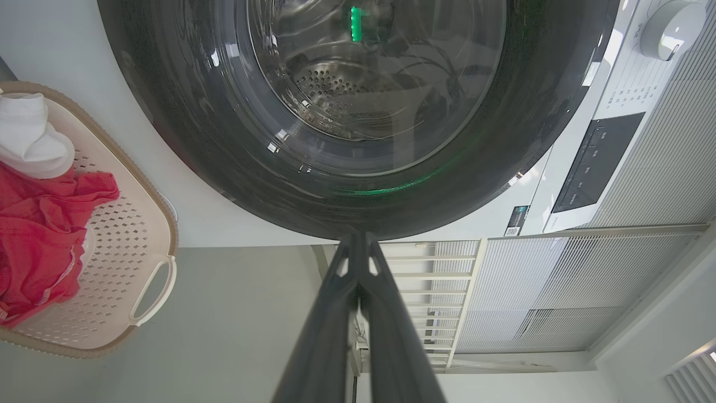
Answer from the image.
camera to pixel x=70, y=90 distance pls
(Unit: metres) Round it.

0.31 metres

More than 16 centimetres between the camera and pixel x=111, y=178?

yes

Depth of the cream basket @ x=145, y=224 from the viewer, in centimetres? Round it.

41 centimetres

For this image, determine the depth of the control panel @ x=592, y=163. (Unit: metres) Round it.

0.37 metres

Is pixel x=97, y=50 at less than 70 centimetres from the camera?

yes

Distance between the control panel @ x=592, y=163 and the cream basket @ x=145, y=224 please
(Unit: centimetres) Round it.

65 centimetres

